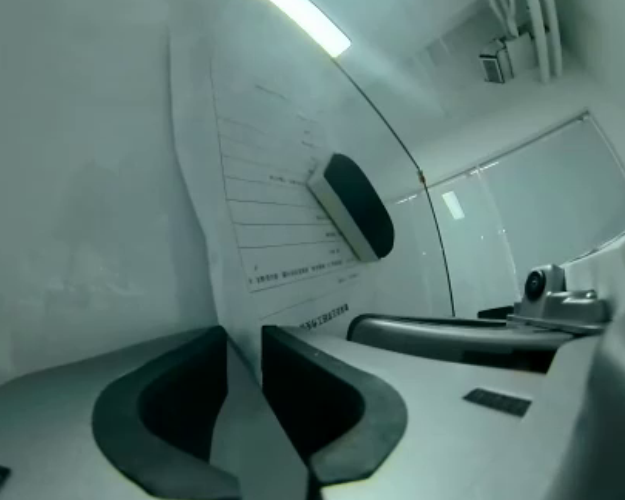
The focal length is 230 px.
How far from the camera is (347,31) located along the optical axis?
183.2cm

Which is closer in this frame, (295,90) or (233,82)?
(233,82)

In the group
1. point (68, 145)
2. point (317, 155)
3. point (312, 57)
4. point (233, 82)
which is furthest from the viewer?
point (312, 57)

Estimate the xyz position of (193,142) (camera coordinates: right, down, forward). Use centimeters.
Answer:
(-7.3, -6.8, 12.4)

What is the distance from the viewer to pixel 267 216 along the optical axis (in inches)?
6.46

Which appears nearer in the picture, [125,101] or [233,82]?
[125,101]

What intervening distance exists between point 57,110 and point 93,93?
0.081 ft

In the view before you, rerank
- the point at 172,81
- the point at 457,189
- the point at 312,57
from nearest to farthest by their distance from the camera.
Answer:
1. the point at 172,81
2. the point at 312,57
3. the point at 457,189

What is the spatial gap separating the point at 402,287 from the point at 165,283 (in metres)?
0.35

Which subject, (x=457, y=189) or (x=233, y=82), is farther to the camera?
(x=457, y=189)

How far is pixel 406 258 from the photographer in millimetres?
430

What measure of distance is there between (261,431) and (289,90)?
329mm

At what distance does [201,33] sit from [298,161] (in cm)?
16.6

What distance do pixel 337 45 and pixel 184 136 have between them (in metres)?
1.87

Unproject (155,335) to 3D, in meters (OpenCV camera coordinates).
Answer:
(-0.070, 0.043, 0.090)

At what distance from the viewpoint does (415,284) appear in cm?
44.3

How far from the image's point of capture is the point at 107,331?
0.241ft

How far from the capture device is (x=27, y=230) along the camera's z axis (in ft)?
0.16

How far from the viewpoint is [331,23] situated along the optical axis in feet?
3.91

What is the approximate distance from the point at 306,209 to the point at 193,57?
16.6 cm

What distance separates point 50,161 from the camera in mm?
57

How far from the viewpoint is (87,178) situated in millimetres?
72

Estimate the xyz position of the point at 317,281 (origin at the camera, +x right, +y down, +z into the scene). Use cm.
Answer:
(0.4, 2.6, 19.5)
